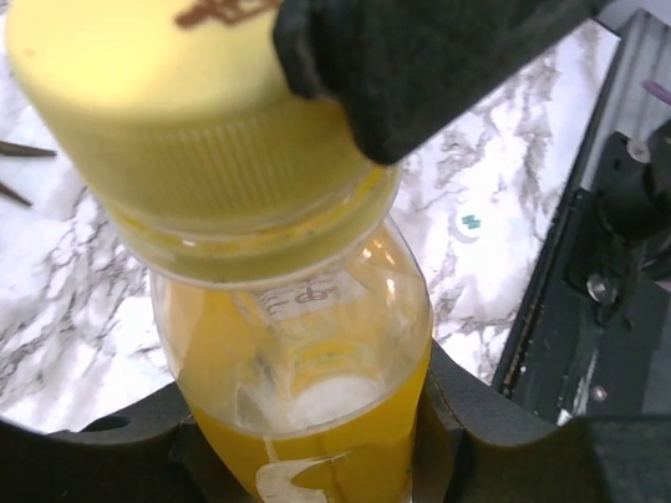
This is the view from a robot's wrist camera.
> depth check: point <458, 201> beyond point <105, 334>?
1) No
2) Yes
2)
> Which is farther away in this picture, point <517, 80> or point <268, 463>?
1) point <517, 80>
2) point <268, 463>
1)
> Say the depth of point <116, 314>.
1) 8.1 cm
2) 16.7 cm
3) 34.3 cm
3)
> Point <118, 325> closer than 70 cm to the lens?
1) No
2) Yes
2)
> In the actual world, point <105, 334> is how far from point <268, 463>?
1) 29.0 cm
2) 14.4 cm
1)
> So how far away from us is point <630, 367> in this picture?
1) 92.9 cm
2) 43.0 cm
2)
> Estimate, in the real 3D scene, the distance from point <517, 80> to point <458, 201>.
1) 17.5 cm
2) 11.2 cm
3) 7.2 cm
1)
